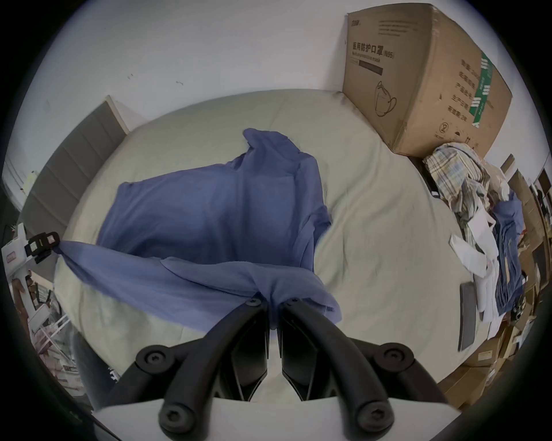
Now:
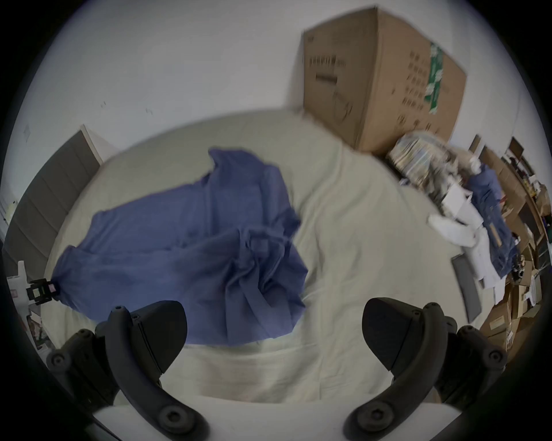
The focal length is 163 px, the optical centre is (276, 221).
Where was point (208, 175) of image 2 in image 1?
[241, 158]
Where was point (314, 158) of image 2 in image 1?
[351, 153]
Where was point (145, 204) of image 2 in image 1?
[173, 182]
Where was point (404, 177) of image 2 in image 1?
[436, 188]
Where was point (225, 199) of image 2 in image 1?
[258, 187]
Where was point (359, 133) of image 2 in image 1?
[399, 134]
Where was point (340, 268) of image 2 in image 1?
[360, 275]
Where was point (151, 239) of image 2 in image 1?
[180, 219]
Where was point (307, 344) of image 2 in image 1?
hidden
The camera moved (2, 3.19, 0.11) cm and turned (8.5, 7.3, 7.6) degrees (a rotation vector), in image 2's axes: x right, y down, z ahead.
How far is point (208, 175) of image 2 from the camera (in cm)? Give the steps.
Same point in image 1: (241, 158)
Lens distortion: too large to triangulate
Depth ≈ 37.8 cm
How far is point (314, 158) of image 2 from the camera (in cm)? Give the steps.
Same point in image 1: (351, 153)
Lens distortion: too large to triangulate
Depth ≈ 41.4 cm
